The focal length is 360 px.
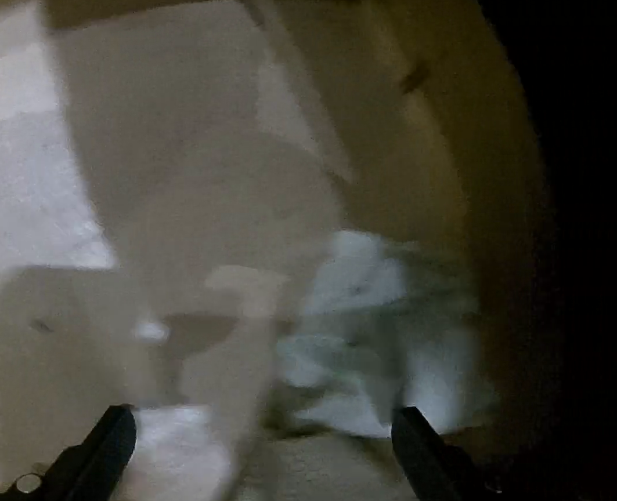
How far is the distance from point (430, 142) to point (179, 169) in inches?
4.46

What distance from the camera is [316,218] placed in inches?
4.70

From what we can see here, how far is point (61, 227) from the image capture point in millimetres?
77

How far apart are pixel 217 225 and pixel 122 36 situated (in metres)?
0.071

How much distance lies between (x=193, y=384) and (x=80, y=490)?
0.153ft

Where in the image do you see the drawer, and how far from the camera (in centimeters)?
(162, 209), 9.3 centimeters

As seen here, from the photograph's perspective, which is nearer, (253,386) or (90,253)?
(90,253)

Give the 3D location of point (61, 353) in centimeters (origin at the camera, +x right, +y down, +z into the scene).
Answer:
(-6.6, 2.6, 7.5)

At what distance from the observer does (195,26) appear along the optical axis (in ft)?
0.324

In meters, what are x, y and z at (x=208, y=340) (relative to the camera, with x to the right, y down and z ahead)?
(-0.029, 0.026, 0.098)

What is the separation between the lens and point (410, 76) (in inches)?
5.91

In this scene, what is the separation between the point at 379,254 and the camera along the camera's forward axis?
5.25 inches

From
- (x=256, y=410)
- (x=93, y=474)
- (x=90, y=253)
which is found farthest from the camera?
(x=256, y=410)

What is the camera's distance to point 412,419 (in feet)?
0.314

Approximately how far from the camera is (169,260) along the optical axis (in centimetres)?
9.3

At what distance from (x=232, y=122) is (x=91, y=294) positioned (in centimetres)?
6.6

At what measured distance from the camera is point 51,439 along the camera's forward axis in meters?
0.070

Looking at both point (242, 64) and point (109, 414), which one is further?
point (242, 64)
